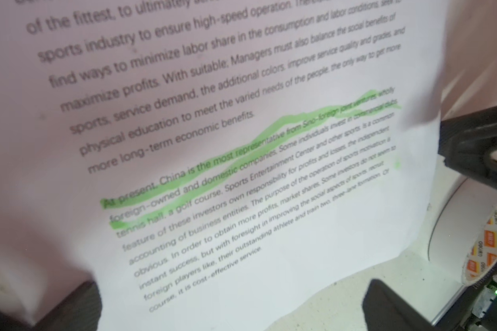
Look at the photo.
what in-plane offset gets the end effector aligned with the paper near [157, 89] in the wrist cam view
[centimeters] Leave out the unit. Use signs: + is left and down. +2.0, -6.6
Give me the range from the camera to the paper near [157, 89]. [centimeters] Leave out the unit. 8.3
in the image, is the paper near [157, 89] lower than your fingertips no
